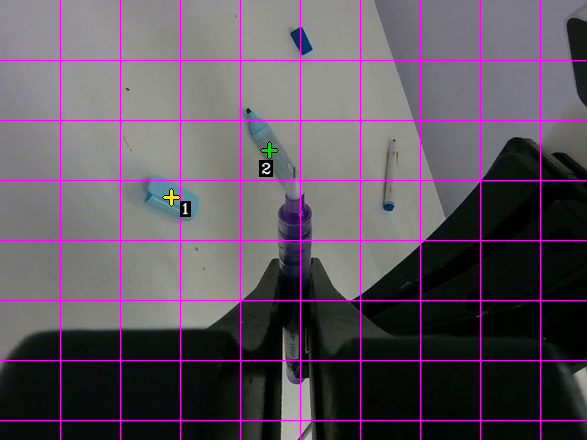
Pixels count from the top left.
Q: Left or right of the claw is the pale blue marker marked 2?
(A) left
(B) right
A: A
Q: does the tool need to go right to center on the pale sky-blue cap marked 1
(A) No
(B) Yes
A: A
